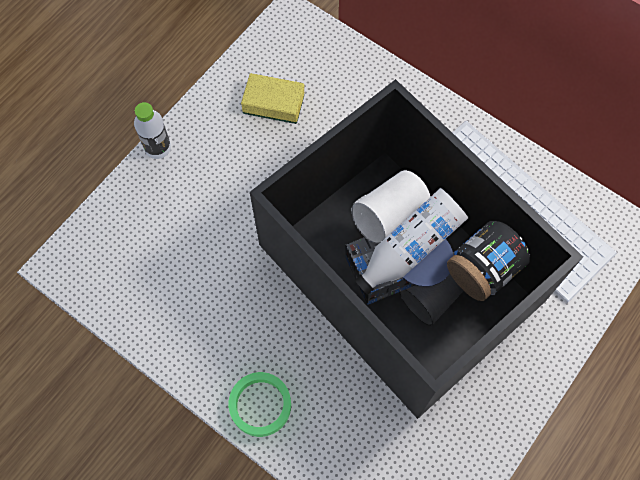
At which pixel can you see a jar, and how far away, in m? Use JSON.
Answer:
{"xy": [488, 260], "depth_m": 1.220}

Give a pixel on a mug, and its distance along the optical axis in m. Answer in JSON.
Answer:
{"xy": [389, 205], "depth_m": 1.253}

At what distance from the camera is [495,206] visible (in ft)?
4.239

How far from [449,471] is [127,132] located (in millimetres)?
1409

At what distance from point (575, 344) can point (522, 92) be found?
63.0 cm

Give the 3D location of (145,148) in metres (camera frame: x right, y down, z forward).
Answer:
(-0.312, -0.164, 1.476)

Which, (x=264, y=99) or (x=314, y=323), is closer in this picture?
(x=314, y=323)

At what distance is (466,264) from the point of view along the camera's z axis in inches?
48.19

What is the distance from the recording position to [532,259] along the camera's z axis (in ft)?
4.295

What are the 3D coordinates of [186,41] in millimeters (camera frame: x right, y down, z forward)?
(-390, -579, 2410)

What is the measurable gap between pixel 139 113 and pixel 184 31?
111.4 cm

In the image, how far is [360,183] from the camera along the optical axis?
148.2 centimetres

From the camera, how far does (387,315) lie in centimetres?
139.2

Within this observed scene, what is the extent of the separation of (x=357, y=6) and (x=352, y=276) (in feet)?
2.573

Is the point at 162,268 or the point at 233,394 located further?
the point at 162,268

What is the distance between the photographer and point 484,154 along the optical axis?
1.488 m

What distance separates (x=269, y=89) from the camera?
1.514 meters

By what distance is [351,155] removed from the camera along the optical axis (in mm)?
1393

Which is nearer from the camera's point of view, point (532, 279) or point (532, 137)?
point (532, 279)
